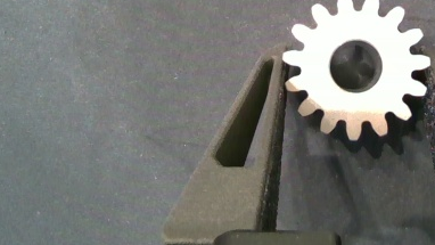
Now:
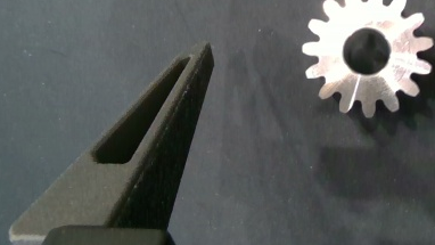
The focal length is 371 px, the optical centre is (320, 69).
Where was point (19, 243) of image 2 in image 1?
on the gripper
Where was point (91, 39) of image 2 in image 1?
out of view
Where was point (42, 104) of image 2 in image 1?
out of view
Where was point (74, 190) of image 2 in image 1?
on the gripper
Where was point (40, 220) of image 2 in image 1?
on the gripper
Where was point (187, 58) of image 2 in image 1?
on the gripper
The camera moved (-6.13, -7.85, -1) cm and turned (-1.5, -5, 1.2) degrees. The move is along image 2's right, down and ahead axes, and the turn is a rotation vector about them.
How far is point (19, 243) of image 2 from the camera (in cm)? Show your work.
In image 1: it moves with the camera, so can't triangulate
Depth ≈ 6.2 cm
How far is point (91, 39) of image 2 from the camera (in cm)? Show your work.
In image 1: out of view, so can't triangulate
Depth ≈ 16.2 cm
